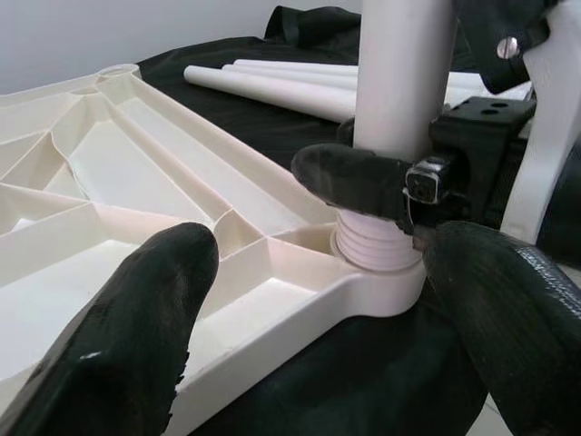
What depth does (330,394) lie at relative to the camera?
16.3 centimetres

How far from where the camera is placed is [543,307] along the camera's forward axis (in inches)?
2.46

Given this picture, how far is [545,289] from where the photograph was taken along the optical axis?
6.4cm

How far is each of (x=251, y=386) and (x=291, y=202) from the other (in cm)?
11.5

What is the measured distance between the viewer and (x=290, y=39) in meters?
0.643

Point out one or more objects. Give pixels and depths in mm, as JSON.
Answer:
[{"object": "upright leg", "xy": [399, 99], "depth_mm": 137}]

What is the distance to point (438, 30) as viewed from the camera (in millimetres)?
123

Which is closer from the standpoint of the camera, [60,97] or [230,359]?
[230,359]

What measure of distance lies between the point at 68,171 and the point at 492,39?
317 mm

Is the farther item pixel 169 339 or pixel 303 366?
pixel 303 366

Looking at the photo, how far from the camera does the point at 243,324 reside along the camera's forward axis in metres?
0.177

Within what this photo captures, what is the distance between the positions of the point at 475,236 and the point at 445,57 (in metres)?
0.078

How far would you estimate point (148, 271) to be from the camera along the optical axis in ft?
0.233

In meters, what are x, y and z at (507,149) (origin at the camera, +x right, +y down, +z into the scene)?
(0.067, -0.022, 0.117)

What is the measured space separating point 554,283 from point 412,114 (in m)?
0.091

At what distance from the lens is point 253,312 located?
0.182m

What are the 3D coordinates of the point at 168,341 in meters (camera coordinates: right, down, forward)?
(-0.025, 0.024, 0.070)

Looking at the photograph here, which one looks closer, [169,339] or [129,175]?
[169,339]
